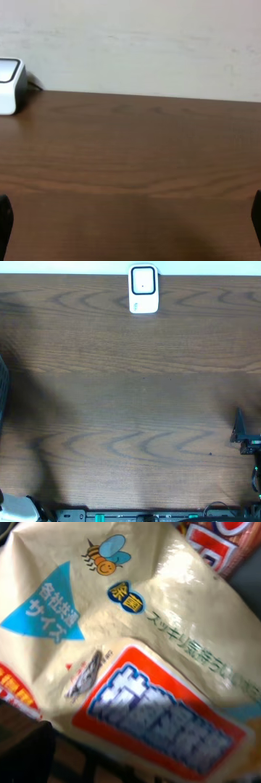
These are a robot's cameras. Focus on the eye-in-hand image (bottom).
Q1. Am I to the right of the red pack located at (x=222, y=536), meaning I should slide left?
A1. No.

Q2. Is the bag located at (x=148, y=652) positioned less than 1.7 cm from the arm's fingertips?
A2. No.

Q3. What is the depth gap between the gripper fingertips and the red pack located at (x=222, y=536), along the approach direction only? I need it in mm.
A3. 79

